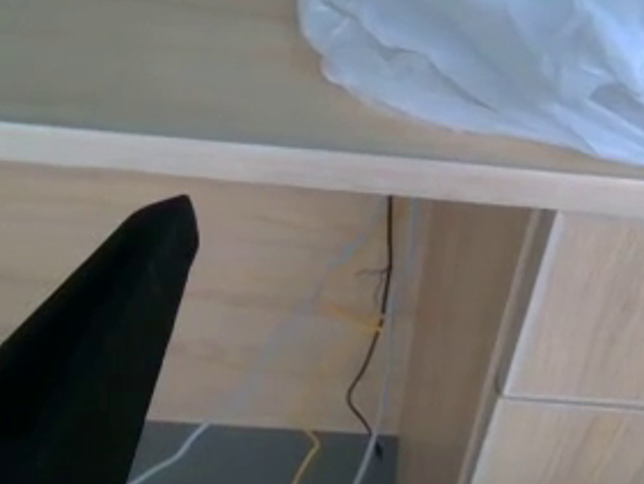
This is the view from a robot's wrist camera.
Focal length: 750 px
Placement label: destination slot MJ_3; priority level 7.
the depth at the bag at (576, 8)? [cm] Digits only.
21.5
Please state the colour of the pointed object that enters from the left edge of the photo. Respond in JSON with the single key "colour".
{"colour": "black"}
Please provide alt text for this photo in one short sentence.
A wooden desk with a translucent plastic bag on top and several cables hanging beneath it.
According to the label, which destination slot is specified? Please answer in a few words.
Slot MJ_3.
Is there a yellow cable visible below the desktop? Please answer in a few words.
Yes, there is.
